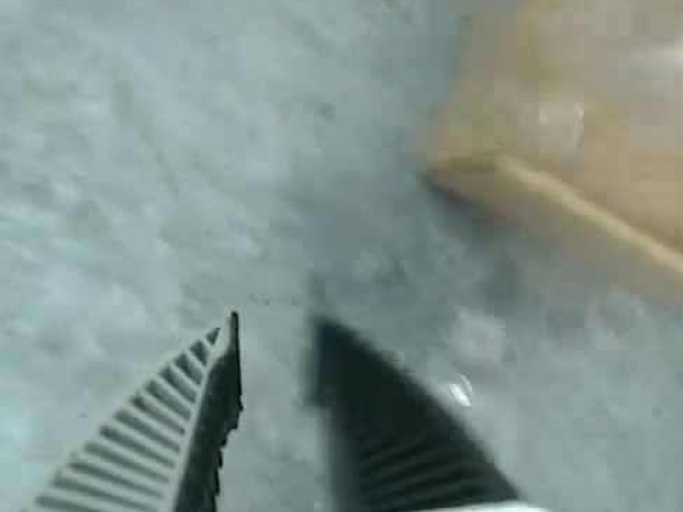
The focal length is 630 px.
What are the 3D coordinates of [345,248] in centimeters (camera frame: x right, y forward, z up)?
(0.1, 21.7, 0.3)

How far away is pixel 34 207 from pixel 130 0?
7.2 cm

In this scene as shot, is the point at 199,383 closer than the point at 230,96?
Yes

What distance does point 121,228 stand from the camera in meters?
0.203

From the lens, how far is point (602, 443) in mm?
243

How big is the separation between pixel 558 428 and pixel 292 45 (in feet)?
0.547

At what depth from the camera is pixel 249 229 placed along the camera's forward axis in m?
0.210

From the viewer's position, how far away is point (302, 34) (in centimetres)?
21.0

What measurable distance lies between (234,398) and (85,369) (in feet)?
0.321

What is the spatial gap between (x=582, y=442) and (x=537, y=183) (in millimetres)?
113

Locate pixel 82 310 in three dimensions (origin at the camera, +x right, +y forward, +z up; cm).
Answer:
(-8.4, 20.2, -1.8)

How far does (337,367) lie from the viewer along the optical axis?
0.394 feet

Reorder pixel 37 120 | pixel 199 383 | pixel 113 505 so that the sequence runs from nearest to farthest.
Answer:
pixel 113 505
pixel 199 383
pixel 37 120

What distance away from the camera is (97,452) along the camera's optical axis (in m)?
0.092

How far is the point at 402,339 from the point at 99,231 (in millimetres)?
108

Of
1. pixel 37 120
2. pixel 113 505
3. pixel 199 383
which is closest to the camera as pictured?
pixel 113 505

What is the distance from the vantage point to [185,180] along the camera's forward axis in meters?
0.205

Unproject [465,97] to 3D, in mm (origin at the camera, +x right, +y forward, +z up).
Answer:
(42, 220, 54)

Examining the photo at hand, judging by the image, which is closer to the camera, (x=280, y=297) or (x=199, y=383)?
(x=199, y=383)

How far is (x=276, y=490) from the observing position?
21.9cm

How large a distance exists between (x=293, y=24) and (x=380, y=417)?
0.149m

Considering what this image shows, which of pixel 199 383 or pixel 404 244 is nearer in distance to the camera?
pixel 199 383

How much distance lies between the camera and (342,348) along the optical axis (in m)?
0.126
